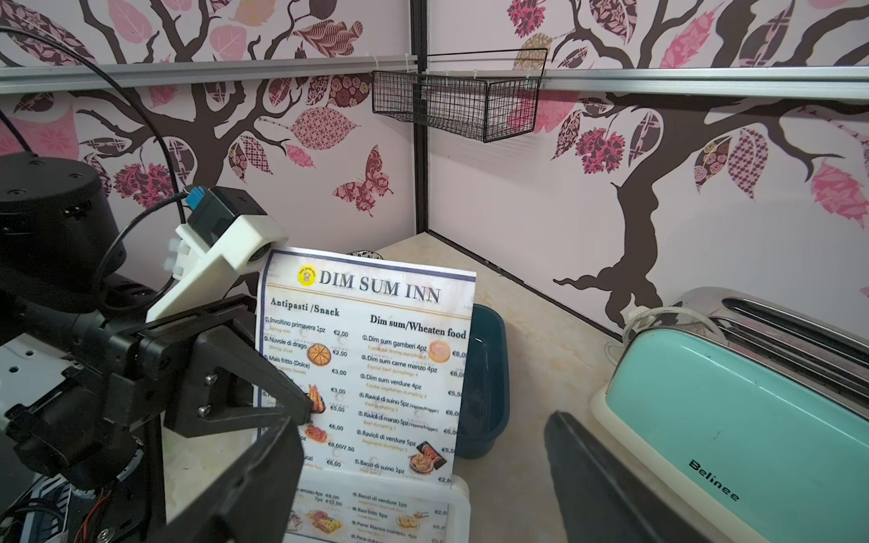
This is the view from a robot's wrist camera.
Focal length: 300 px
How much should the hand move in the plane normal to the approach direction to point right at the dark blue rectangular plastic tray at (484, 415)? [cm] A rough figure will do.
You'd move 9 cm right and 31 cm down.

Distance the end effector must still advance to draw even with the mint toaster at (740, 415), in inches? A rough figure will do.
Approx. 6 in.

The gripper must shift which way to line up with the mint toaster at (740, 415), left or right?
I'm going with right.

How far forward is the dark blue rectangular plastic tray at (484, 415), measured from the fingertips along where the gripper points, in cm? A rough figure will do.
Something like 25 cm.

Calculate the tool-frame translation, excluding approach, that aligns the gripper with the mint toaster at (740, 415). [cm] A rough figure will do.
Go 32 cm right and 18 cm down.

